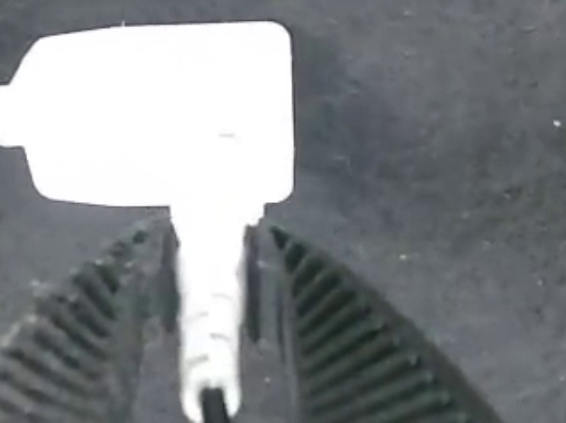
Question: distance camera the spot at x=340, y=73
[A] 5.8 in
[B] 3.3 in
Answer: [A]

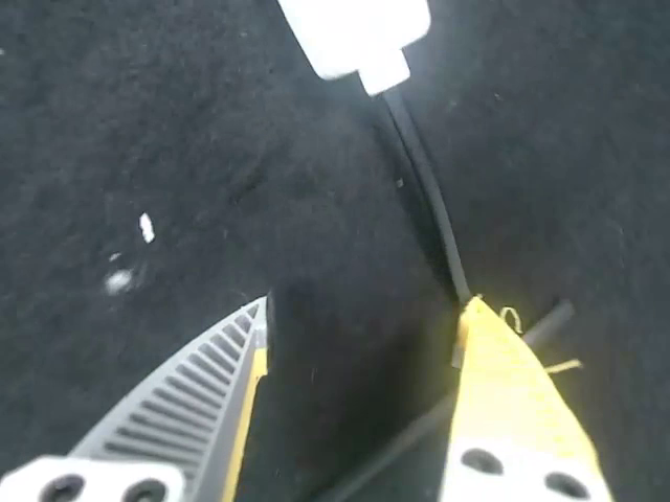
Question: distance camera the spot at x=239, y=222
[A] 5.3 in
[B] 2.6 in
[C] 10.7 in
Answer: [A]

